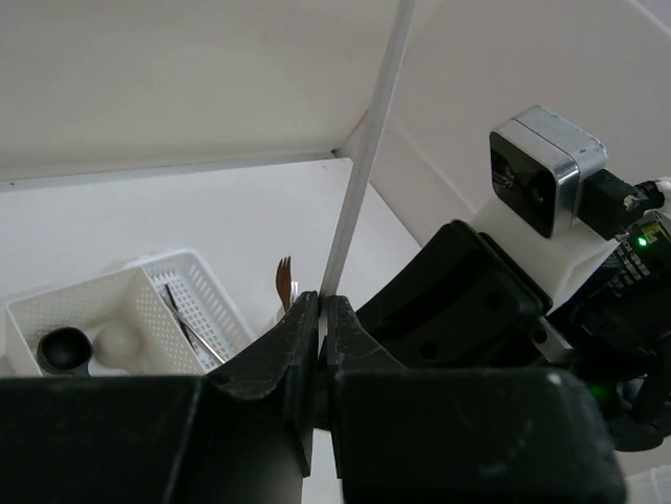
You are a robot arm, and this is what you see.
How far does the beige spoon seen at (x=118, y=340) lie from the point of view of this shot? Roughly 17.4 inches from the viewpoint.
Which is closest to the camera between the small brown fork seen at (x=283, y=281) and the black spoon seen at (x=63, y=349)? Going with the black spoon.
The point at (x=373, y=319) and the point at (x=439, y=204): which of them is farther from the lens? The point at (x=439, y=204), I'd say.
What is the distance between the camera and the point at (x=368, y=140)? Estimated at 5.3 inches.
From where this photo was taken, how far away is the point at (x=64, y=134)? Roughly 20.8 inches.
What is the depth value of the point at (x=485, y=311)? Somewhere near 6.7 inches.
If you stretched a string from the small brown fork seen at (x=283, y=281) straight to the point at (x=64, y=134), how long would it be? The distance is about 13.6 inches.
